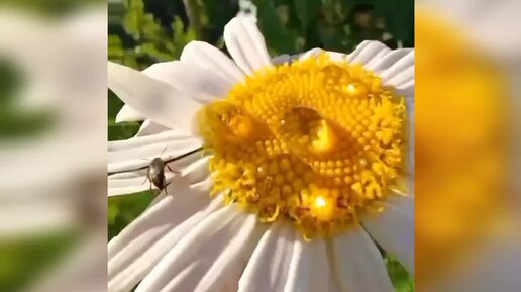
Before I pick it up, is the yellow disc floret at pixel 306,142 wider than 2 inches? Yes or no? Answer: no
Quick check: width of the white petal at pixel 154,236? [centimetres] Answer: 0.5 centimetres
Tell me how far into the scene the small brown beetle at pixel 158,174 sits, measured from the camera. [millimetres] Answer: 134 millimetres
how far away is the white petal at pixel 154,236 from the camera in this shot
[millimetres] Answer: 134 millimetres
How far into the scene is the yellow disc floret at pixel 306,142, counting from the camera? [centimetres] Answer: 13.4 centimetres
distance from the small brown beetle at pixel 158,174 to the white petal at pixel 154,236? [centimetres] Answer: 0.7 centimetres
